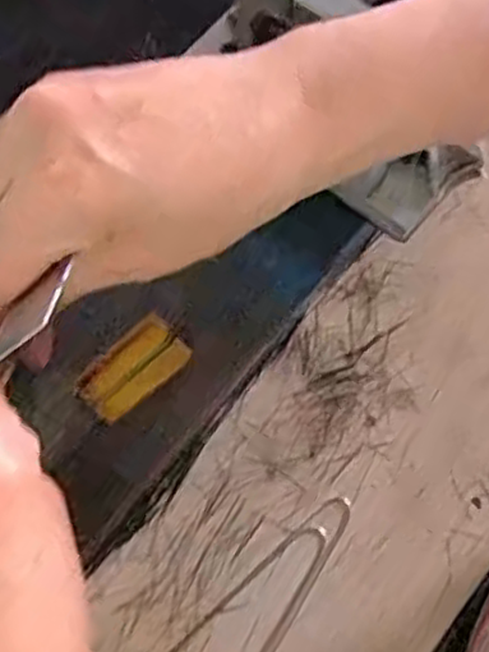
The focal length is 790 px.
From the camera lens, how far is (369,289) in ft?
1.483

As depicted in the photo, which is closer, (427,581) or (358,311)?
(427,581)

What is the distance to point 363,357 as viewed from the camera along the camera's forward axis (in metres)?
0.441

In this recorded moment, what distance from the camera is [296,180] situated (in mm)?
242

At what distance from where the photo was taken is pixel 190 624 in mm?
403

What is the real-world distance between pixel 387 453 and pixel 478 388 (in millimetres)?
64

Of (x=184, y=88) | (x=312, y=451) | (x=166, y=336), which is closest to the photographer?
(x=184, y=88)

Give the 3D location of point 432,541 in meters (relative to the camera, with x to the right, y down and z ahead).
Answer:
(0.098, 0.112, 0.405)

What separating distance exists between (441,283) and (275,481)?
14.7cm

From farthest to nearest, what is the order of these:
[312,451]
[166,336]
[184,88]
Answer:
[312,451], [166,336], [184,88]

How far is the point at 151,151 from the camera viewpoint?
0.727 ft

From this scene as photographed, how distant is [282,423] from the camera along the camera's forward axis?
43.1 cm

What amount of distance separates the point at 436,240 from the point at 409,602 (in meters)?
0.200

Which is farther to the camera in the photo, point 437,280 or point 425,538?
point 437,280

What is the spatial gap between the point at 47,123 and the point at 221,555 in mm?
262

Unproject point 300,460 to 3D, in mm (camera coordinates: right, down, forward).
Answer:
(30, 73, 425)

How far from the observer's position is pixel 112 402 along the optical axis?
37.7 centimetres

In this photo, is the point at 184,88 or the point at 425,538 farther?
the point at 425,538

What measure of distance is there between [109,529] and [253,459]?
0.082 meters

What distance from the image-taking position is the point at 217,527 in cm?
41.5

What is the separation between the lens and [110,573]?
40.6 centimetres

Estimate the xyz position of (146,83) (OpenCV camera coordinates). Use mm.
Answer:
(-28, -71, 232)

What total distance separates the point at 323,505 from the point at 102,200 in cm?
25.1
